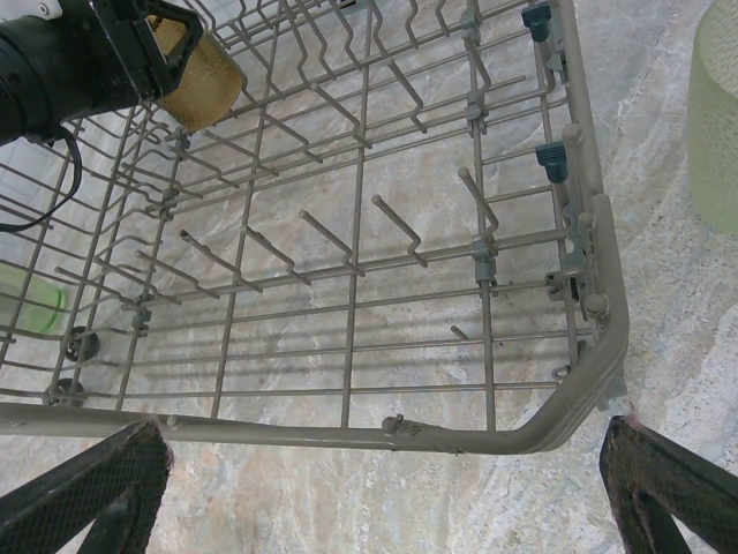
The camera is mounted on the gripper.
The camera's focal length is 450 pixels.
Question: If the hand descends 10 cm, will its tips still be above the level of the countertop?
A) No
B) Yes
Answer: B) Yes

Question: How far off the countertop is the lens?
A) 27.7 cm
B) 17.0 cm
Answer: A) 27.7 cm

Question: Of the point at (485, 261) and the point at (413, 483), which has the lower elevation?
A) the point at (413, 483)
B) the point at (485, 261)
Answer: A) the point at (413, 483)

